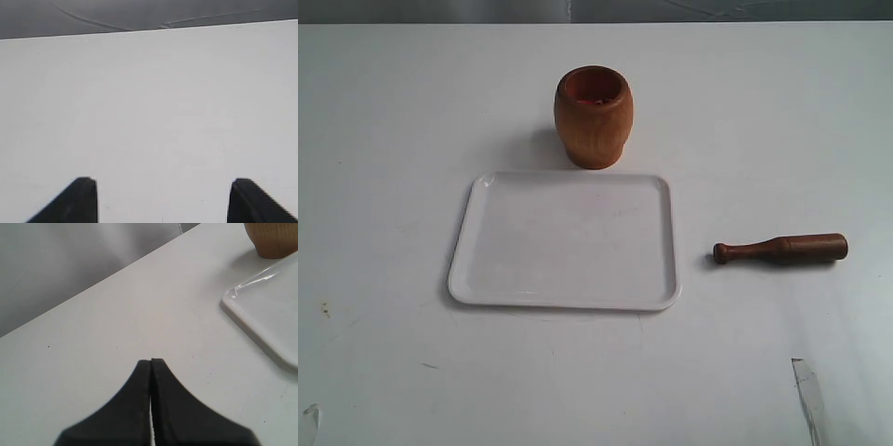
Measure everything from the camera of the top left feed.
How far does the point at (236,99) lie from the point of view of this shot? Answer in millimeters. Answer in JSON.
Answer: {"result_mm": 509}
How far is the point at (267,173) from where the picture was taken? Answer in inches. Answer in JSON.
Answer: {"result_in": 15.5}
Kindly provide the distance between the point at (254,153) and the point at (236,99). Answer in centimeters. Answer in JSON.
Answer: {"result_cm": 10.5}
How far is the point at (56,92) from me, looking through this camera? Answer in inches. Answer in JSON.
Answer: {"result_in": 21.9}
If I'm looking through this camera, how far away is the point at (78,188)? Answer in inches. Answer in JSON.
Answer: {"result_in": 4.2}
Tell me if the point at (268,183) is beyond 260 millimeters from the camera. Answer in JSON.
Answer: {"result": true}
